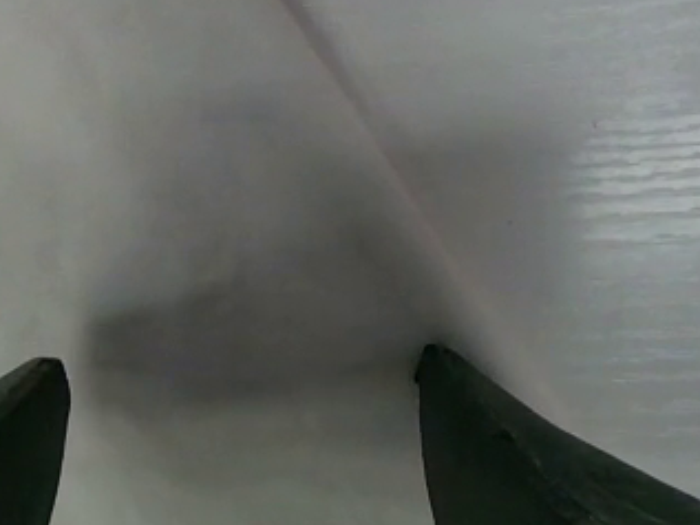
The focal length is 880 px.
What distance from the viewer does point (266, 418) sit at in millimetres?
156

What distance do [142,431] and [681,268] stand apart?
0.096 meters

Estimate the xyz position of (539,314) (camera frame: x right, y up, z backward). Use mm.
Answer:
(30, -8, -144)

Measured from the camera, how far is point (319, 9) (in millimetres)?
127

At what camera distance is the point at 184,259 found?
5.68 inches

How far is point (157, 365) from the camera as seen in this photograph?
0.153 metres

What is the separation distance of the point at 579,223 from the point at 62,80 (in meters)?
0.083

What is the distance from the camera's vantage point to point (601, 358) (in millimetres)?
147

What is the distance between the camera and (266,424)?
0.513ft

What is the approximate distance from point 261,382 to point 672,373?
0.224 feet

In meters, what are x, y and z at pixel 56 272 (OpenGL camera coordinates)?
(-0.051, -0.002, -0.147)

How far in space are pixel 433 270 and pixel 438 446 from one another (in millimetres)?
28

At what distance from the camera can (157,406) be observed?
157 mm

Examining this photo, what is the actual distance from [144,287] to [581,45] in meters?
0.079

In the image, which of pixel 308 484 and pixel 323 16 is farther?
pixel 308 484

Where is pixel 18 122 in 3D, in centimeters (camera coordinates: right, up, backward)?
(-5.3, 2.3, -13.6)

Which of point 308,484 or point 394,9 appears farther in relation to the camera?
point 308,484

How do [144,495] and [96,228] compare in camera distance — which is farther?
[144,495]

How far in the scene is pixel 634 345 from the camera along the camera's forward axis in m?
0.145

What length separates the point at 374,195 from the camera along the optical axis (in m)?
0.138

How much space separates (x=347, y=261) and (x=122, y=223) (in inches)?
1.48
